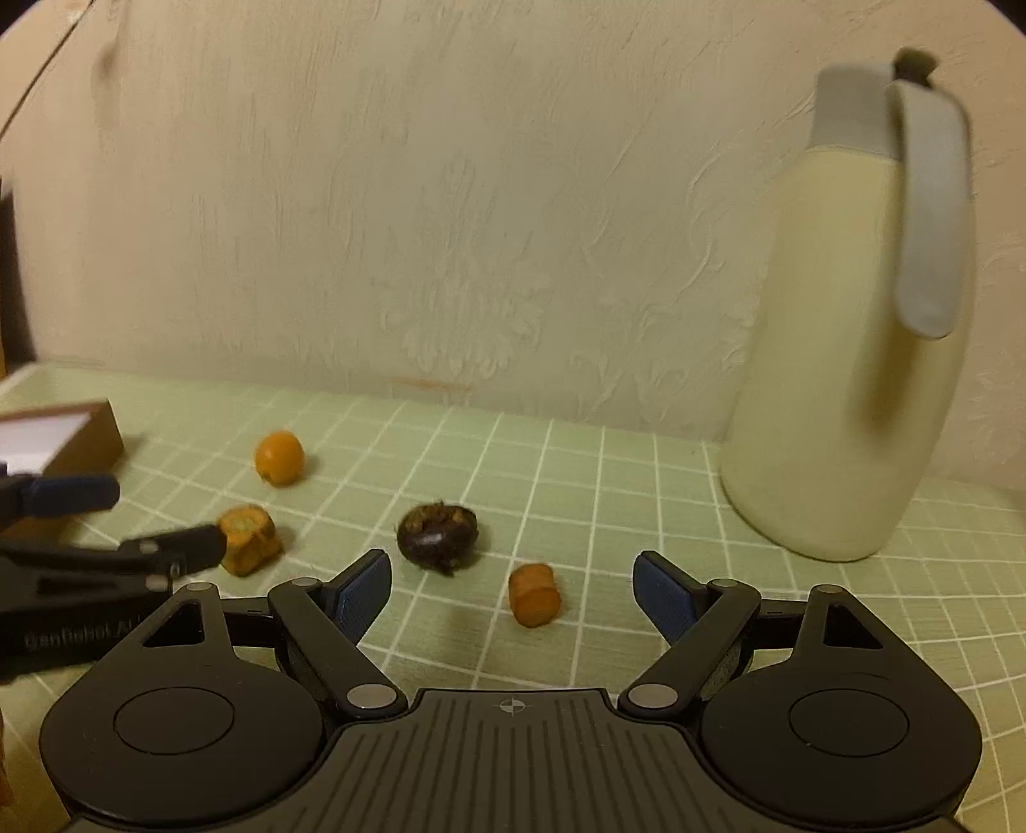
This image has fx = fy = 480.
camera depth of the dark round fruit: 22.1 cm
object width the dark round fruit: 3.9 cm
